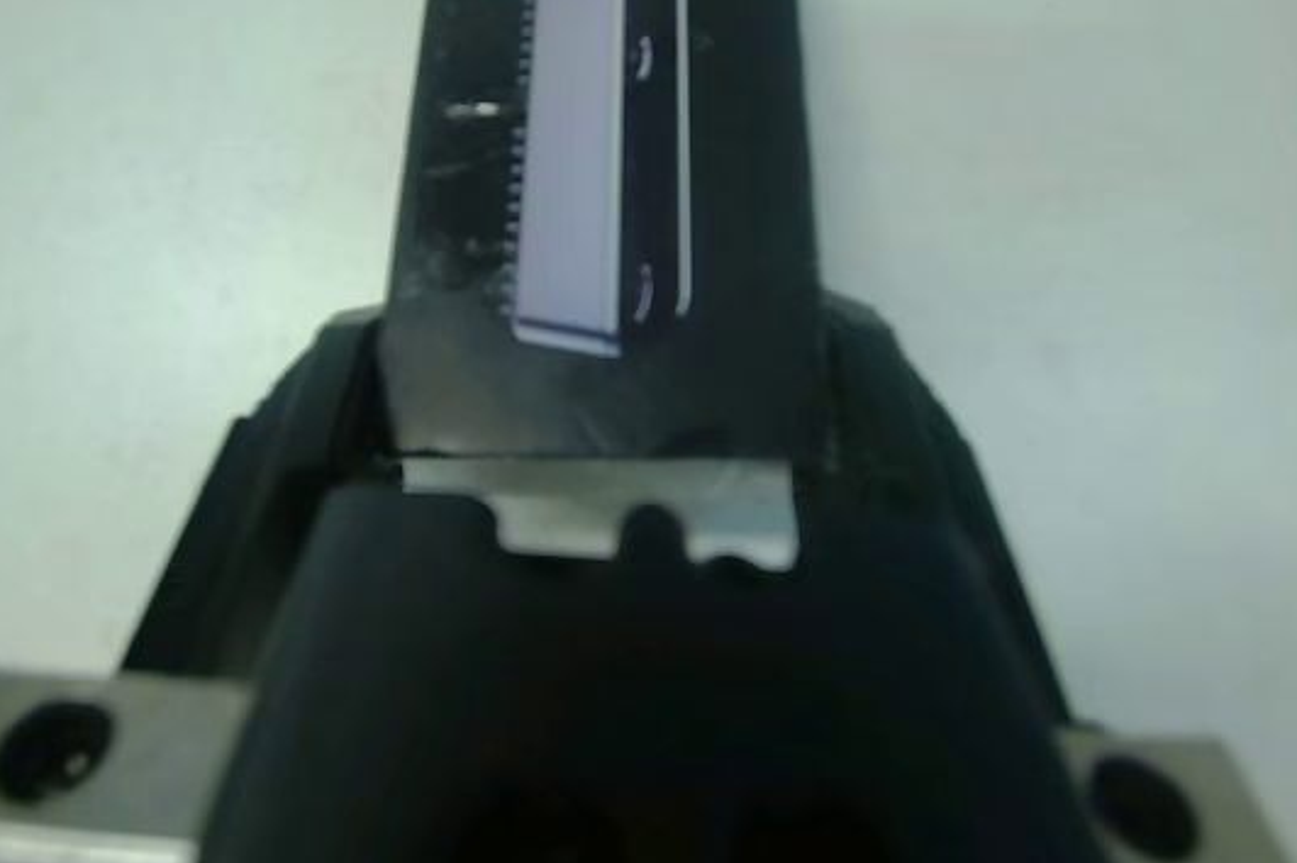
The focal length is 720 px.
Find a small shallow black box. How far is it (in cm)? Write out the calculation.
Pixel: (605, 293)
Endpoints: (410, 126), (805, 126)
Size in the image = 805 - 410 = 395 px
Physical size ≈ 5.6 cm
Distance = focal length * physical size / size in the image = 720 * 5.6 / 395 = 10.2 cm
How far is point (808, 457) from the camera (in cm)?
8.5
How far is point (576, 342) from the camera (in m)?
0.092
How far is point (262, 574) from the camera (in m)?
0.066
